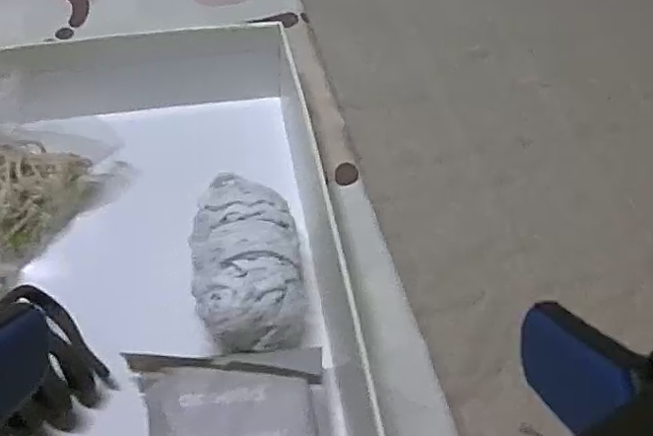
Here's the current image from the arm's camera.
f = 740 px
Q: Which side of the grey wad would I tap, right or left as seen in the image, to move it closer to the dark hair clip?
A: right
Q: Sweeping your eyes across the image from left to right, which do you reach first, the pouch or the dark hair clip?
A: the dark hair clip
